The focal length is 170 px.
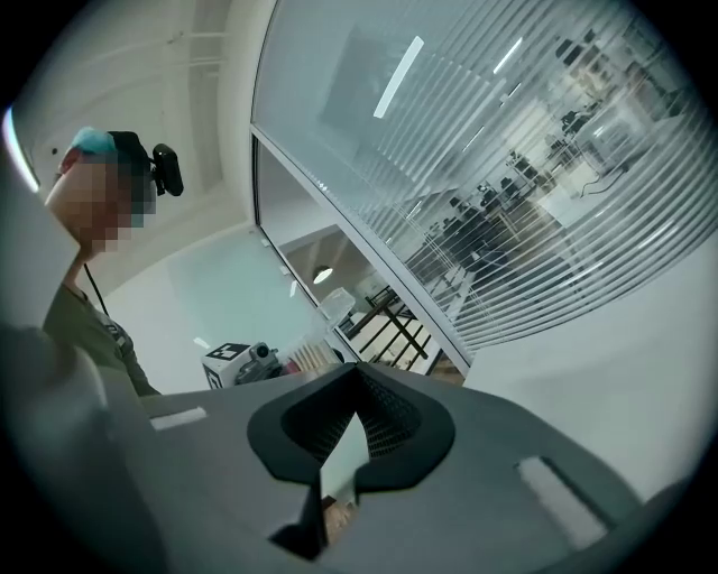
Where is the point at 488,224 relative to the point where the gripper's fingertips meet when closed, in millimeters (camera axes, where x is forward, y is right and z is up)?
(217, 303, 181)

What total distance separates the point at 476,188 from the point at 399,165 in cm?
20.2

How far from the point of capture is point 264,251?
1.375 meters

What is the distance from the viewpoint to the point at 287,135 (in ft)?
1.904

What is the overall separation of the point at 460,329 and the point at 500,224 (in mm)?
350

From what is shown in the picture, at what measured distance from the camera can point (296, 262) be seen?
362.7 centimetres

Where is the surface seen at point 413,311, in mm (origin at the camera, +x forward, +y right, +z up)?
(570, 188, -106)

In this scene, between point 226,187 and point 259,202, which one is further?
point 226,187

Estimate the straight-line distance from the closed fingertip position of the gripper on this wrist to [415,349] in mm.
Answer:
2129

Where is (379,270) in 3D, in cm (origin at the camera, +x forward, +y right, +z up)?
(60.1, 7.2, 3.5)

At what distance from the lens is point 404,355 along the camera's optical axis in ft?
6.467

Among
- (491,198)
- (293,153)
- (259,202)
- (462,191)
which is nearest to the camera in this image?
(491,198)

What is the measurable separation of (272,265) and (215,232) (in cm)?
64.5

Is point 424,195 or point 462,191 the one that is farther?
point 424,195

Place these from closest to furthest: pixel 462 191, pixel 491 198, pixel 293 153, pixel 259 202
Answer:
pixel 491 198 < pixel 462 191 < pixel 293 153 < pixel 259 202

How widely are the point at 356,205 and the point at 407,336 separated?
1789 millimetres

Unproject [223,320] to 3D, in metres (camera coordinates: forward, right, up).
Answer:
(1.009, -0.971, -0.283)

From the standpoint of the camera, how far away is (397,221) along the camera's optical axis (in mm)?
485

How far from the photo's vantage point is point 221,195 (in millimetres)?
1484

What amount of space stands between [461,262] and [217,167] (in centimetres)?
248.8

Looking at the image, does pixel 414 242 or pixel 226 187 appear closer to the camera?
pixel 414 242

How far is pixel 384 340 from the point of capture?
2040mm

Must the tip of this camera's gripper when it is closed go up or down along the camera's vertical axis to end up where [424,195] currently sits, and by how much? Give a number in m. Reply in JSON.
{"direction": "up", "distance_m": 0.273}

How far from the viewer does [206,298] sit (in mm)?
1007

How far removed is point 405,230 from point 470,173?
0.232m

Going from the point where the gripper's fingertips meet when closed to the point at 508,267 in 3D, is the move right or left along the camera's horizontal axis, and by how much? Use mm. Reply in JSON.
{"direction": "right", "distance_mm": 363}

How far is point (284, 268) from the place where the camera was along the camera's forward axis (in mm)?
1392
